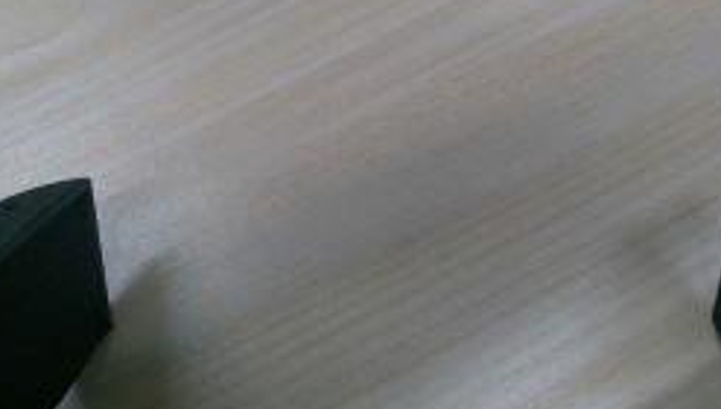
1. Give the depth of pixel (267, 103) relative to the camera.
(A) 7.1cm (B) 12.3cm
B
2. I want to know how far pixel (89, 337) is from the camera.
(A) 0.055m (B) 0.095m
B
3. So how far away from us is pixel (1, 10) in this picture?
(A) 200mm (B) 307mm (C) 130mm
C
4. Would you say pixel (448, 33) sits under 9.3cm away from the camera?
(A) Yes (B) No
B
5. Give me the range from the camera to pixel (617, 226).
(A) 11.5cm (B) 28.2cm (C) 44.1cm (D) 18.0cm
A
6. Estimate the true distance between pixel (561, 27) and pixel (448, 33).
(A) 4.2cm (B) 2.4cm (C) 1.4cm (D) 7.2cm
B
